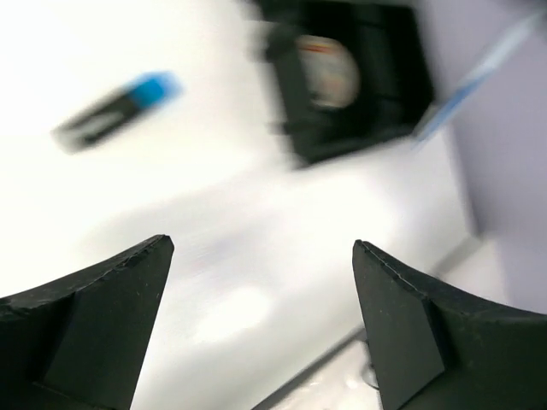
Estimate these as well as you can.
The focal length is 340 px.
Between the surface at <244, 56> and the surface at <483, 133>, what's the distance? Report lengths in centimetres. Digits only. 48.9
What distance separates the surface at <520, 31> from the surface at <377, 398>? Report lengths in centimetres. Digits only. 60.2
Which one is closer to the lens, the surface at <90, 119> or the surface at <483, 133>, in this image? surface at <90, 119>
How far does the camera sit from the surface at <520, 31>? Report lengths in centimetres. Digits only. 53.1
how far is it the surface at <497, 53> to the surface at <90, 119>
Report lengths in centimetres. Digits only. 63.3
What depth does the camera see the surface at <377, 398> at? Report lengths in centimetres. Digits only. 44.9
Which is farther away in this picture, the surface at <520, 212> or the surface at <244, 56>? surface at <520, 212>
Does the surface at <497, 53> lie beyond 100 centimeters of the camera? no
